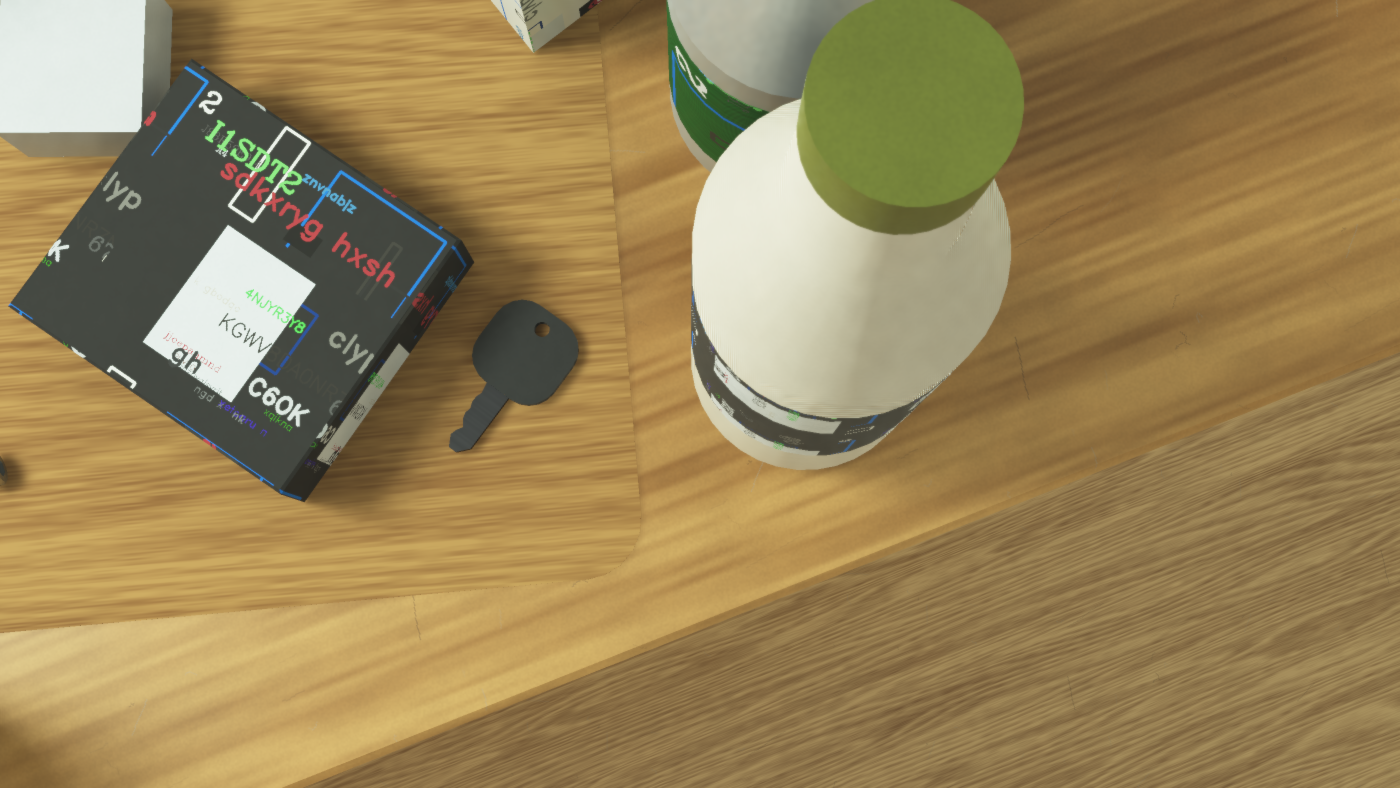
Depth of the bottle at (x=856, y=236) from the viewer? 26.5 centimetres
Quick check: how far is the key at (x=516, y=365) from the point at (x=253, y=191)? 8.0 centimetres
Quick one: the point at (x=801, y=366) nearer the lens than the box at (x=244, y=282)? yes
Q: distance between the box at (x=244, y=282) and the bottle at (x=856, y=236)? 22.4 centimetres
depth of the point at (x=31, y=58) 45.6 centimetres
